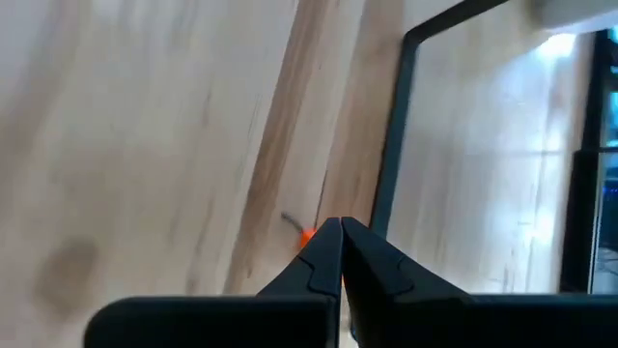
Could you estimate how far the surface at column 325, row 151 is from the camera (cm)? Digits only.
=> 18.4
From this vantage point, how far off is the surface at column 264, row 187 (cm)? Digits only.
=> 16.3
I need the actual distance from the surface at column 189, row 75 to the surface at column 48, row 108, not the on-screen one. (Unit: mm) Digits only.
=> 54
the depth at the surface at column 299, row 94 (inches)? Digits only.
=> 6.9
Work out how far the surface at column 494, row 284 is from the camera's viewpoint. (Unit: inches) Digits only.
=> 11.2
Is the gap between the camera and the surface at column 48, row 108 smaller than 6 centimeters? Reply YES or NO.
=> NO
